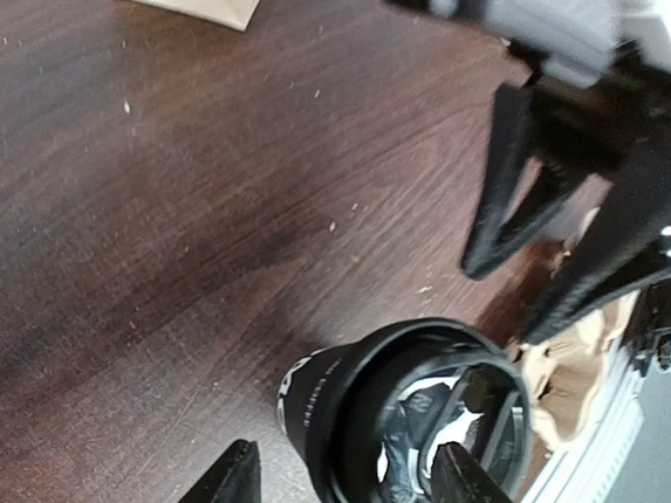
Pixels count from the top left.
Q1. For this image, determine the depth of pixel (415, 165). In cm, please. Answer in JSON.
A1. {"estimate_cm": 28.1}

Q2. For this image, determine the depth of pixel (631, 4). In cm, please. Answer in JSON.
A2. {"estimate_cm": 6.4}

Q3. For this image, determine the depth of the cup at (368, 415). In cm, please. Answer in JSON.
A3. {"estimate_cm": 10.6}

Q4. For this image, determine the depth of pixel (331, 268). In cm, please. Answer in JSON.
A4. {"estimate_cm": 24.0}

